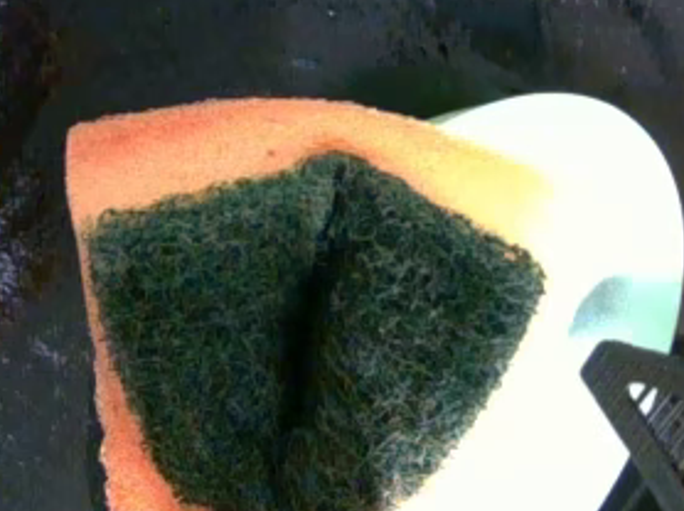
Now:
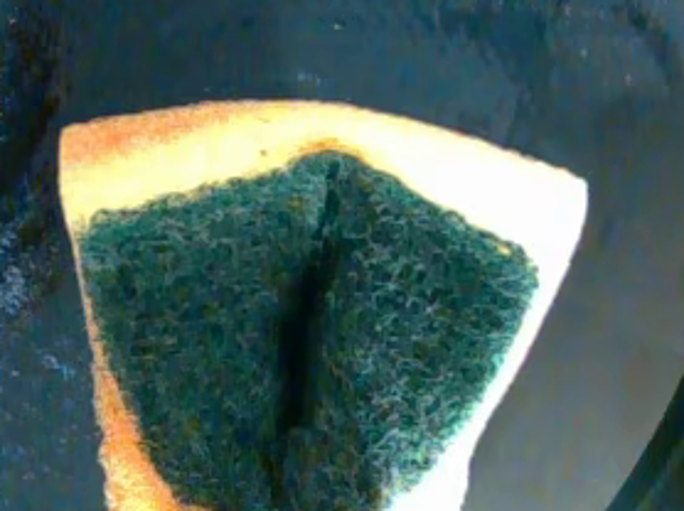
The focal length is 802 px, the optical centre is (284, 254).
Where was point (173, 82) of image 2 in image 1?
[166, 67]
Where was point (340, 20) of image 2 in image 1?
[335, 7]
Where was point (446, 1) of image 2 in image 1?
out of view
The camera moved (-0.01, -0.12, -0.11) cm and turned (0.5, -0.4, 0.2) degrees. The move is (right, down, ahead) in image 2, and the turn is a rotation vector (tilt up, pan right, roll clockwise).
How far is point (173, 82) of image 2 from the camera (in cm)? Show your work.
Match in image 1: (166, 67)
Lens distortion: small
Without the rotation = (166, 67) rotated by (-0.5, 0.4, -0.2) degrees = (171, 75)
Disparity in y = 75 - 82 = -7 px, too small to triangulate
Estimated depth: about 15.4 cm
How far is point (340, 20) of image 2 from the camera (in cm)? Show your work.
Match in image 1: (335, 7)
Lens distortion: small
Without the rotation = (335, 7) rotated by (-0.5, 0.4, -0.2) degrees = (340, 14)
Disparity in y = 14 - 20 = -6 px, too small to triangulate
Estimated depth: about 17.0 cm
